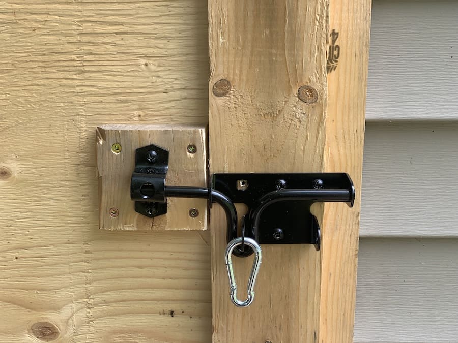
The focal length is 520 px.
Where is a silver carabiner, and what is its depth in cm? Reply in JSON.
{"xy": [252, 274], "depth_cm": 42.3}
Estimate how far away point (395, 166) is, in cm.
51.6
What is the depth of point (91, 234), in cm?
47.1
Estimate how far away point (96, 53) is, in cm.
44.6
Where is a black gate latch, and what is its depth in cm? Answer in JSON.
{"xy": [248, 189], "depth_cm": 44.1}
